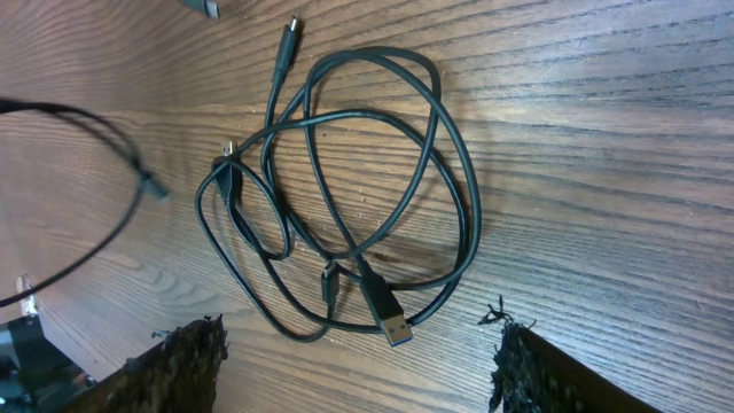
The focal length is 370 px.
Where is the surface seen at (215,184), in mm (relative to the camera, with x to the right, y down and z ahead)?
(-119, -16, 296)

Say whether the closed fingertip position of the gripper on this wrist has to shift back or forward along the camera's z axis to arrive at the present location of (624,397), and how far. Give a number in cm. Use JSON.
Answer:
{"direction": "back", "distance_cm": 3.5}

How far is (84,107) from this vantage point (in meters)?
0.39

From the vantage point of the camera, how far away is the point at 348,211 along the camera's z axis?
8.93 inches

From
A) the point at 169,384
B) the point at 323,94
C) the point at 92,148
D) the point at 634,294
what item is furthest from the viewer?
the point at 92,148

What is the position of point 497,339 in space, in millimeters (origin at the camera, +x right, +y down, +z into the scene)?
(69, 70, 192)

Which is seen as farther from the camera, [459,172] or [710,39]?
[459,172]

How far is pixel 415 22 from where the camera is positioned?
0.579ft

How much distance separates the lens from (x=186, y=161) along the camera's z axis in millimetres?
309

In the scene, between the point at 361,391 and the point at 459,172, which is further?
the point at 361,391

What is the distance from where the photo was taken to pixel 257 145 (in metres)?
0.26

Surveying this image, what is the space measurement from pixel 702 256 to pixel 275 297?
9.88 inches

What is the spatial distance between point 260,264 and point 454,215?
16.5 cm

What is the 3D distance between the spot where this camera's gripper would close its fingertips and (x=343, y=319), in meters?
0.16

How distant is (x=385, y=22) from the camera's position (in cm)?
18.5

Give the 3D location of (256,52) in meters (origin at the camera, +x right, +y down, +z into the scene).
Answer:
(-0.069, -0.098, 0.238)

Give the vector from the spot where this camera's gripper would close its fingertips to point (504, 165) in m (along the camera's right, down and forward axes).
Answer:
(0.064, -0.053, 0.075)

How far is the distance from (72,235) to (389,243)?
501 millimetres

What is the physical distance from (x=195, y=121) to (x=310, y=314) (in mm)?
174

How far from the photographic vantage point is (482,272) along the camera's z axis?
18.8 cm

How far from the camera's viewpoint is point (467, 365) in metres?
0.21

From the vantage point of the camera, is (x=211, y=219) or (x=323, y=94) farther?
(x=211, y=219)

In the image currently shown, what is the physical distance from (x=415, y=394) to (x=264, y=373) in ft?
0.50

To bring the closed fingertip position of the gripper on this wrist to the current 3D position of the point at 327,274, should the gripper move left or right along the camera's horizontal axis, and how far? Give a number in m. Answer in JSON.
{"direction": "left", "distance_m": 0.021}

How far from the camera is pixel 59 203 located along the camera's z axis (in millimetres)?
504

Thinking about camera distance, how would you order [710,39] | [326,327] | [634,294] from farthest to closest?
1. [326,327]
2. [634,294]
3. [710,39]

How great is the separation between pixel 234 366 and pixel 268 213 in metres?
0.17
